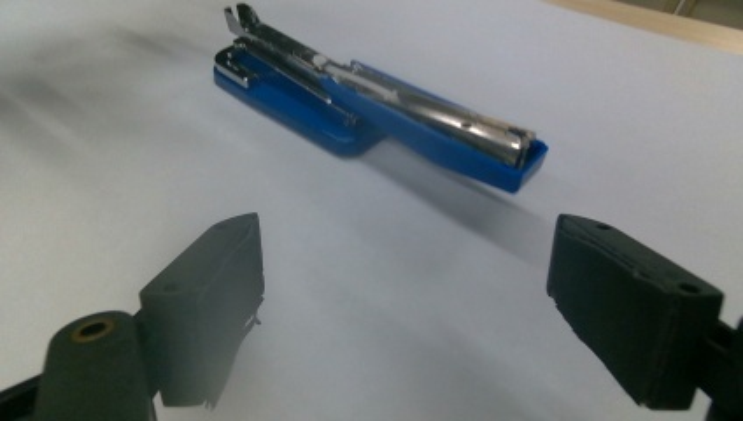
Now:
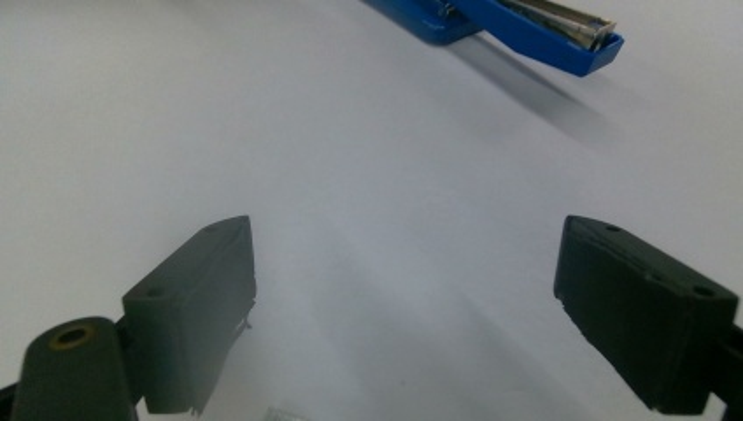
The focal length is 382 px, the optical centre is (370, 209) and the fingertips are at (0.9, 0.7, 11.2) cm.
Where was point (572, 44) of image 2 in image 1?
[495, 161]
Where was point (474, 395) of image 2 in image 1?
out of view
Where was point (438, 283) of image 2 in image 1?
out of view
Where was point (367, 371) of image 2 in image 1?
out of view
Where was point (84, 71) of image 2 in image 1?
out of view
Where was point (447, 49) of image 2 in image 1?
[362, 162]
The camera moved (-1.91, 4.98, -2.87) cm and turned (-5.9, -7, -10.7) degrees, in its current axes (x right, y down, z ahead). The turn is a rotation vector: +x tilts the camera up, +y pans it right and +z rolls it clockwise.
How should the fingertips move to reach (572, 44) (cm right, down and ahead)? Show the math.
Same point in image 1: (495, 161)
Lens distortion: small
Corrected for the turn = (495, 161) rotated by (5.9, 7, 10.7) degrees = (563, 147)
Disparity in y = 147 - 44 = 103 px
Pixels from centre = 147 - 209 = -62 px
Depth = (focal length * move down - pixels from centre * move ahead) / disparity = (382 * 4.98 - (-62) * (-2.87)) / 103 = (1902.36 - 177.94) / 103 = 1724.42 / 103 = 16.7 cm
Right of the camera = (x - centre x) * depth / focal length = (572 - 370) * 16.7 / 382 = 8.8 cm
Down from the camera = (y - centre y) * depth / focal length = (44 - 209) * 16.7 / 382 = -7.2 cm
From the fingertips = (right, down, depth) - fingertips = (8.8, -7.2, 16.7) - (0.9, 0.7, 11.2) = (7.9, -7.9, 5.5) cm
Is that point where the fingertips would close? no
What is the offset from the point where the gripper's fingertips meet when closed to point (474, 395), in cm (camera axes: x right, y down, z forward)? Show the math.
Same point in image 1: out of view, so can't triangulate
Depth: about 11.7 cm
Right of the camera = (x - centre x) * depth / focal length = (474 - 370) * 11.7 / 382 = 3.2 cm
Down from the camera = (y - centre y) * depth / focal length = (395 - 209) * 11.7 / 382 = 5.7 cm
From the fingertips = (right, down, depth) - fingertips = (3.2, 5.7, 11.7) - (0.9, 0.7, 11.2) = (2.3, 5.0, 0.5) cm
Is that point where the fingertips would close? no
